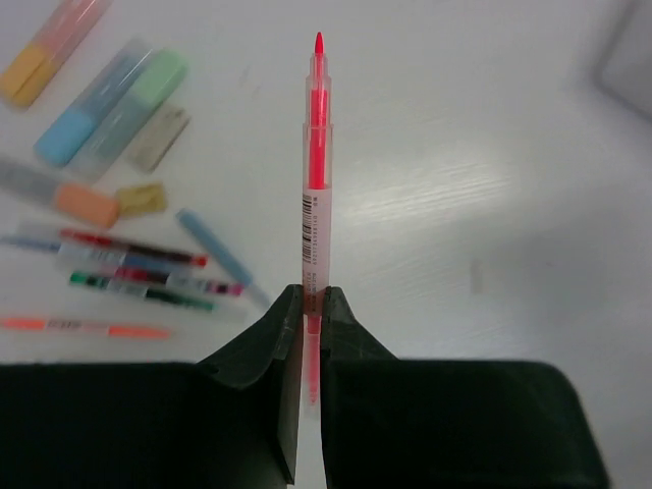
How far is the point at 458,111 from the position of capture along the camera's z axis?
34.5cm

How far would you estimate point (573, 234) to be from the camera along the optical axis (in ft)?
1.20

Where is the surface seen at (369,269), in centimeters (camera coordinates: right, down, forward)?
(3.5, 1.7, 34.1)

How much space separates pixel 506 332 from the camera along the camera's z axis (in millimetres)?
360

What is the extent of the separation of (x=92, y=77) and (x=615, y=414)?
0.55 meters

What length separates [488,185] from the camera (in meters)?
0.35

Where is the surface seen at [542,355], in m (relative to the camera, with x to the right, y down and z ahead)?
(0.198, 0.097, 0.365)

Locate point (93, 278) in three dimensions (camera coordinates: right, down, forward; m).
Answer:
(-0.184, 0.023, 0.308)

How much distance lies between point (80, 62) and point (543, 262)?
16.61 inches

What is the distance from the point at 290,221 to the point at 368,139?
0.314 feet

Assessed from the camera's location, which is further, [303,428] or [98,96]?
[303,428]

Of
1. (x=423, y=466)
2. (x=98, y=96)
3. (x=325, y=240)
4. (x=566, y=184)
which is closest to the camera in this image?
(x=423, y=466)

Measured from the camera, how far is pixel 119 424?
3.2 centimetres

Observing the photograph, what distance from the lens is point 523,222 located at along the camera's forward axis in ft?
1.17

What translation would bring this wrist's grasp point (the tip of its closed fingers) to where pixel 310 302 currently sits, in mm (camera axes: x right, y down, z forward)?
(-1, 3, -5)

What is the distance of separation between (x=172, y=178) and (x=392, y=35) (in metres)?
0.22

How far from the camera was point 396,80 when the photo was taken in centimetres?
33.7

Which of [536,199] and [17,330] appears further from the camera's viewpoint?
[536,199]

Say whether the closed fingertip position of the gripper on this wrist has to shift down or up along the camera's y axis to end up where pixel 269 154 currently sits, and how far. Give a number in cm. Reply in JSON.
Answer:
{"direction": "up", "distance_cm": 9.5}

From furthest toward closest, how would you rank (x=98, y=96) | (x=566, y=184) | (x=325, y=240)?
(x=566, y=184) → (x=98, y=96) → (x=325, y=240)

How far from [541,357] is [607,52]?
286mm

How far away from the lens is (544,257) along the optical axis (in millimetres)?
361

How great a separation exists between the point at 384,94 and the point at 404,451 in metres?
0.34

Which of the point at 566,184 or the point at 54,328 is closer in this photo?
the point at 54,328

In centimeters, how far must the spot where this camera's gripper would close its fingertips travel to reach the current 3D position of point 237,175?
20.2

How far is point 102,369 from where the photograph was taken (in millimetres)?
35

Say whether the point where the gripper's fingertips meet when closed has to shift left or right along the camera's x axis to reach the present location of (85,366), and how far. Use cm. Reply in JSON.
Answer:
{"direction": "left", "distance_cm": 1.6}
